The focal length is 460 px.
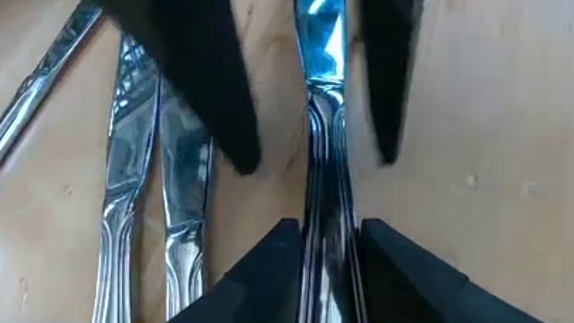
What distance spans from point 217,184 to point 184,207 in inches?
0.43

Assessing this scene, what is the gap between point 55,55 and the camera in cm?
16.5

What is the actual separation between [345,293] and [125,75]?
9.3cm

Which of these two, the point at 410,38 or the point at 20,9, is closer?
the point at 410,38

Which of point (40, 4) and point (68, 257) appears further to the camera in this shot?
point (40, 4)

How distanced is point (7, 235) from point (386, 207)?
102 mm

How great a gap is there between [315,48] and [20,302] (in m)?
0.10

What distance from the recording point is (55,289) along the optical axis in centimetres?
11.0

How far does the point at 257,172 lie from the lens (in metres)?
0.11

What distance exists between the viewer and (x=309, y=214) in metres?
0.10

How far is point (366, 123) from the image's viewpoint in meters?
0.11

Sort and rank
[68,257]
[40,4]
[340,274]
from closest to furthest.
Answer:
[340,274] → [68,257] → [40,4]

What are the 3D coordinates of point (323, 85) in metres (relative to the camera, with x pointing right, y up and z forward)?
(0.009, 0.019, 0.115)

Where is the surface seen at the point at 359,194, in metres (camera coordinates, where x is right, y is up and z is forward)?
(0.016, -0.007, 0.100)

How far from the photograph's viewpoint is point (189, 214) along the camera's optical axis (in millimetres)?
105

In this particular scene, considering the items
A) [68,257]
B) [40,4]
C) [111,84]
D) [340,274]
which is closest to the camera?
[340,274]

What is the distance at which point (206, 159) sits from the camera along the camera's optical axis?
116 mm

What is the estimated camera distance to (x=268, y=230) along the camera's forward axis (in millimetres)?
102

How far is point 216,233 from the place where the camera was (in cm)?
10.5

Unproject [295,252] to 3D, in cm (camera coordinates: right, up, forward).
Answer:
(0.2, -1.8, 9.0)

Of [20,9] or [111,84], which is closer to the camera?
[111,84]

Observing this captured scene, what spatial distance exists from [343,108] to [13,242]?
9.5 cm

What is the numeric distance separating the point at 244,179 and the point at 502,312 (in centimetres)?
6.5
